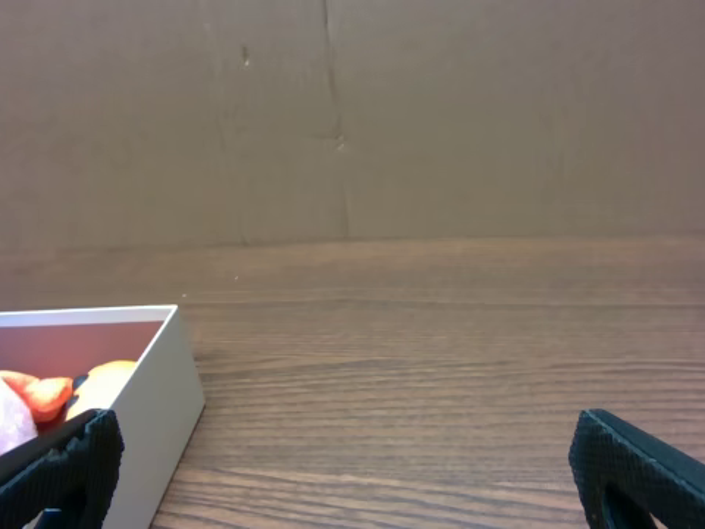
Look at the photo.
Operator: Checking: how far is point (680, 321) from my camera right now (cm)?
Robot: 42.4 centimetres
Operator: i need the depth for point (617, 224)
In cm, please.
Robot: 59.1 centimetres
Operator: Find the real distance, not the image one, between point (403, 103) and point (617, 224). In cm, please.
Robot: 30.2 centimetres
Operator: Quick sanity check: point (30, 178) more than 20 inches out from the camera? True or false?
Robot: true
